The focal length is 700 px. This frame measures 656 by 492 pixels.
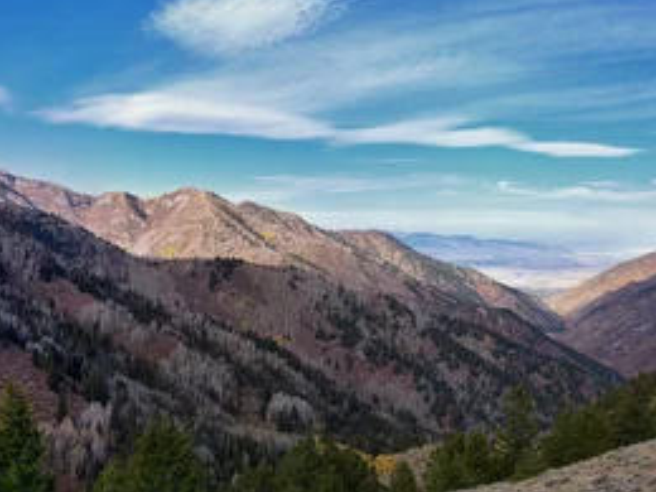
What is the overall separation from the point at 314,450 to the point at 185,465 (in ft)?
37.8

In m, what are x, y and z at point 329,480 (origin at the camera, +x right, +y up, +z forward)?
(0.51, -19.35, 58.90)

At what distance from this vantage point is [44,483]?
181ft

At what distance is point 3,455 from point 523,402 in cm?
4030

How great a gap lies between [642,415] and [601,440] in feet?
13.8

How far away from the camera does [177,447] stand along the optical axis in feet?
190

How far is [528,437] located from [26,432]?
3966 centimetres

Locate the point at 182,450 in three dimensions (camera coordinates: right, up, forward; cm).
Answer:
(-1077, -1598, 5783)

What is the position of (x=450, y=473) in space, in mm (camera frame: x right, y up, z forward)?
(10477, -19002, 57976)

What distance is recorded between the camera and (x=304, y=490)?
6036 centimetres

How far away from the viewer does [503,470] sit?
5983cm

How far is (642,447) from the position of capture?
3835cm

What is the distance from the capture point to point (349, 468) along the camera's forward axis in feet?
211

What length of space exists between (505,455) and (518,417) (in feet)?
11.8

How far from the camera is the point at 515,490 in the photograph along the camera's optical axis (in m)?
34.9

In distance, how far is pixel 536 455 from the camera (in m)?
54.4

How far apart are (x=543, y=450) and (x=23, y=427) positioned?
136 ft

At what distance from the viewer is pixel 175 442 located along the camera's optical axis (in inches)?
2303
